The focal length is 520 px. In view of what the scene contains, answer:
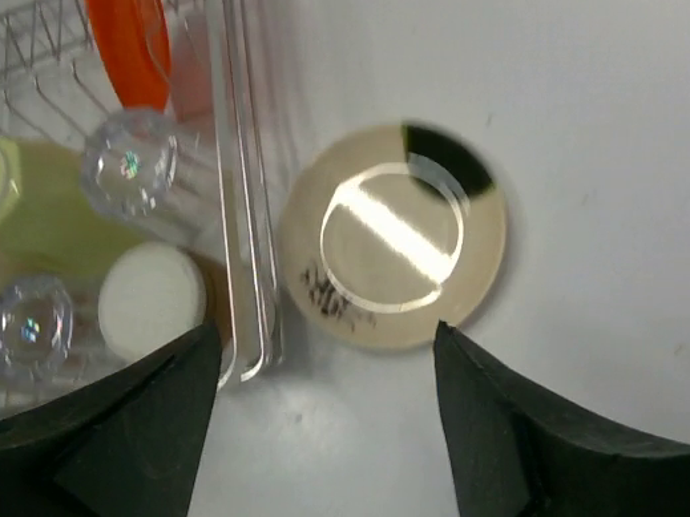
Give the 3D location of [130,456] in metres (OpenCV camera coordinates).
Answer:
(-0.037, 0.034, 0.088)

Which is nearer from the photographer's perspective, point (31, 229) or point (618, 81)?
point (31, 229)

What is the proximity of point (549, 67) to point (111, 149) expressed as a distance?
280 mm

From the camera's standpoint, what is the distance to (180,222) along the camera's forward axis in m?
0.30

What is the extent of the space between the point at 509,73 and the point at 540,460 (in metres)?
0.34

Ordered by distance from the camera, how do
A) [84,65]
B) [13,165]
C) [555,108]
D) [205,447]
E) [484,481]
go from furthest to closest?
1. [84,65]
2. [205,447]
3. [555,108]
4. [13,165]
5. [484,481]

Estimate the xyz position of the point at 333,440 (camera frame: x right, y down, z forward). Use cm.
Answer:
(-0.8, 11.9, 33.9)

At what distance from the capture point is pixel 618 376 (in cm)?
29.6

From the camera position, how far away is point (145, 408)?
9.4cm

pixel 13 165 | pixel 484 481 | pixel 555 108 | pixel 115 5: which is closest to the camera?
pixel 484 481

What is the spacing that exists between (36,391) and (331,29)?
322 millimetres

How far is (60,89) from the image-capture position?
0.49 metres

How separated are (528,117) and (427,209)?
89mm

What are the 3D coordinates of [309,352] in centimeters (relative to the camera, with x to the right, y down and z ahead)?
(-2.5, 6.5, 35.7)

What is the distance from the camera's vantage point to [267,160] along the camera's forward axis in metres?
0.40

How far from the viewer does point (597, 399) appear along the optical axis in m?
0.30

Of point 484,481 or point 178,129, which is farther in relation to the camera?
point 178,129

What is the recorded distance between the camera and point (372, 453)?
0.33m

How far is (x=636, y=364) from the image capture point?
294mm

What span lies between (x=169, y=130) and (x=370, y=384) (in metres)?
0.20

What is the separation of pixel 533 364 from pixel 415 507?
0.370ft

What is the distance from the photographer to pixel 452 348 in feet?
0.40

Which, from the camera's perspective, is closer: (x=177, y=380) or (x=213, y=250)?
(x=177, y=380)
